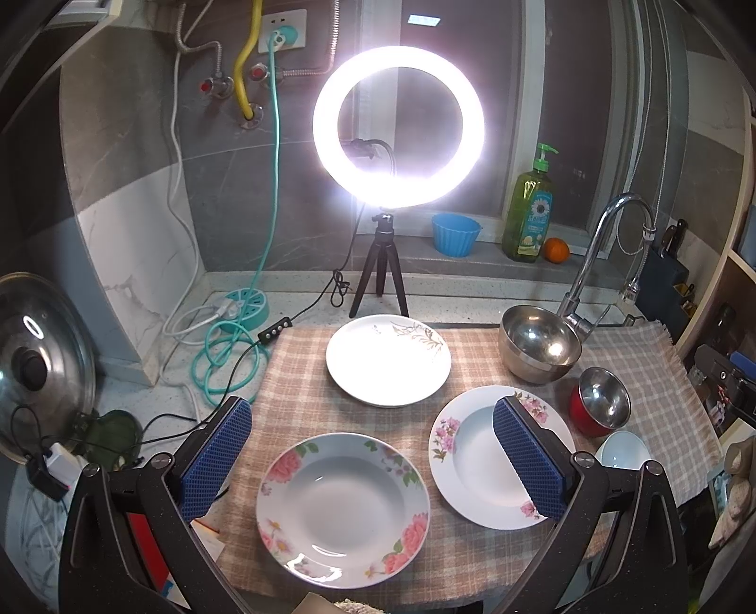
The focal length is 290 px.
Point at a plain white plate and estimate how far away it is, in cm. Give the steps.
Pixel: (387, 361)
Endpoints: (326, 361), (451, 361)
Size in pixels = 451 - 326 = 125 px
Real size ≈ 18.1 cm
Distance from the camera = focal length × real size / size in pixels = 290 × 18.1 / 125 = 42.0 cm
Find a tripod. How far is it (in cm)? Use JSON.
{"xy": [382, 250], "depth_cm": 49.5}
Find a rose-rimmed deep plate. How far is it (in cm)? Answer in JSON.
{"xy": [342, 506], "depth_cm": 26.8}
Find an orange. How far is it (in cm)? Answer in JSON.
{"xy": [555, 248], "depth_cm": 61.0}
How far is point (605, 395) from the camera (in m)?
0.34
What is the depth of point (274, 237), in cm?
57.3
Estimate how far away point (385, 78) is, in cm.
46.1
